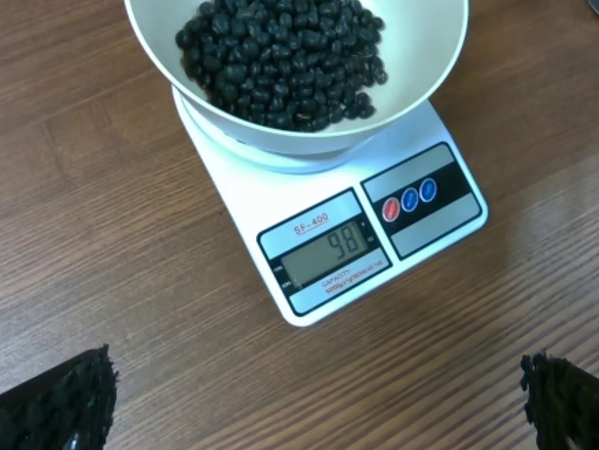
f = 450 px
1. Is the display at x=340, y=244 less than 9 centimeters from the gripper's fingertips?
no
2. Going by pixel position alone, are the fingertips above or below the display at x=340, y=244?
below
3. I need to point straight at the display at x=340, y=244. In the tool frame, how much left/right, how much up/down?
right by 0.6 centimeters, down by 6.2 centimeters
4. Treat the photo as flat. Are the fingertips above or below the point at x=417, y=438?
above
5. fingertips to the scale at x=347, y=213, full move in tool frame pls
right by 1.0 centimeters, down by 4.6 centimeters, forward by 17.9 centimeters
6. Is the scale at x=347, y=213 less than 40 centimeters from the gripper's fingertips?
yes
